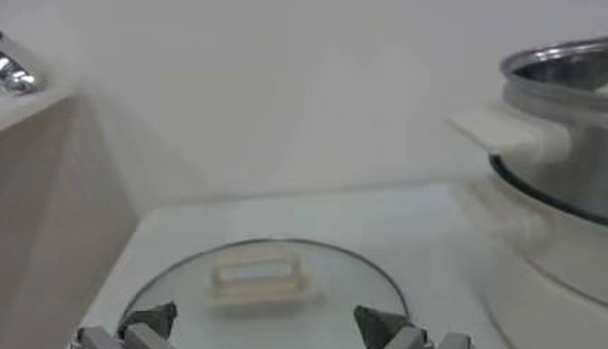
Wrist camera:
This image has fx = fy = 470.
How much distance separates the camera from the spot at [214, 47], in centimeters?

Depth: 63.7 centimeters.

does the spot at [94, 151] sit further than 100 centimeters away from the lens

No.

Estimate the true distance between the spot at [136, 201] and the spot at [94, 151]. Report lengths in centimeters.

Just about 10.0 centimeters.

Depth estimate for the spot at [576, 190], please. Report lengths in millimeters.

The depth is 299 millimeters.

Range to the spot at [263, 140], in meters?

Roughly 0.689 meters from the viewpoint.

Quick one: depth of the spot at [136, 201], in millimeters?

Its depth is about 715 millimeters.

